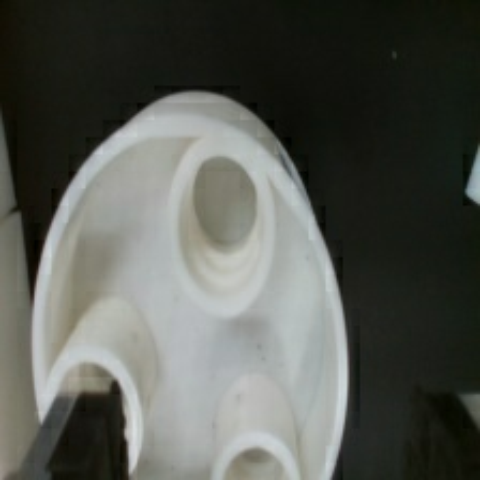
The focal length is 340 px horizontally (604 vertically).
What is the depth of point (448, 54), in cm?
11.9
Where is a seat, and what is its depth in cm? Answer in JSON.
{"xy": [193, 322], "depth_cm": 12.7}
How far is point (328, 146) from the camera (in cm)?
12.5
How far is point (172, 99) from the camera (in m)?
0.12
